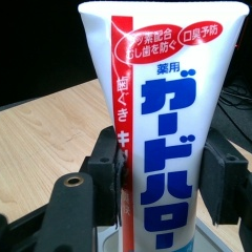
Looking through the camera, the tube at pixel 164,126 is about 3.1 in away.
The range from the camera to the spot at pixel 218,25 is 2.6 in.
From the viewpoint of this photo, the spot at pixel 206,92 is 2.9 in away.
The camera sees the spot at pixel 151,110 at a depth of 3.0 in.
